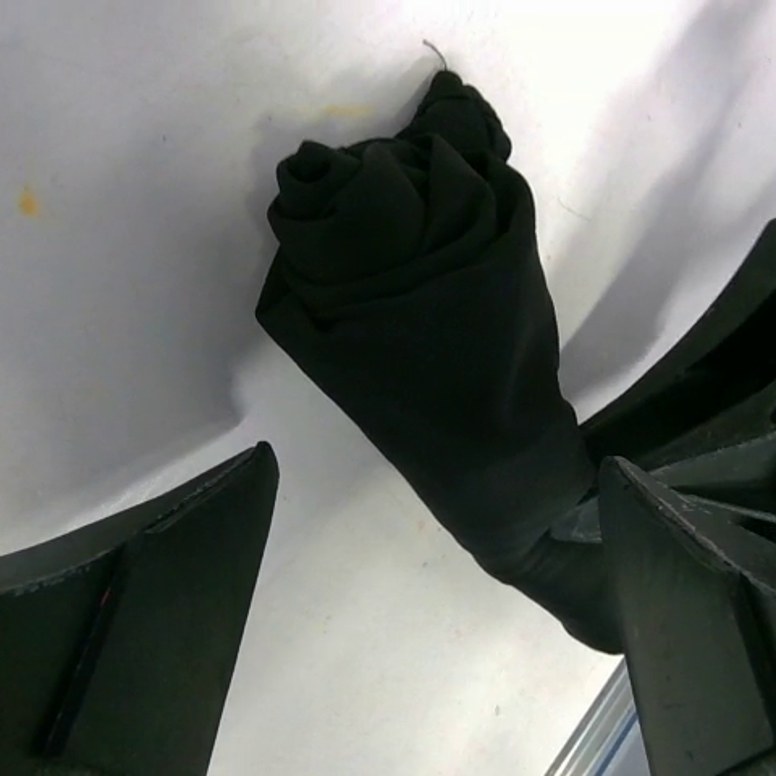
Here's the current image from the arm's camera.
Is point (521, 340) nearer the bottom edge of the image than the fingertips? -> No.
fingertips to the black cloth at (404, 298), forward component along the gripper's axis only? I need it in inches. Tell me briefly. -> Approximately 0.9 inches.
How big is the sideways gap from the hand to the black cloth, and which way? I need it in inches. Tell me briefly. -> For the black cloth: 0.3 inches left.
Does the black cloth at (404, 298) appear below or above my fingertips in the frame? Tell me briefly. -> In the frame, the black cloth at (404, 298) is above the fingertips.
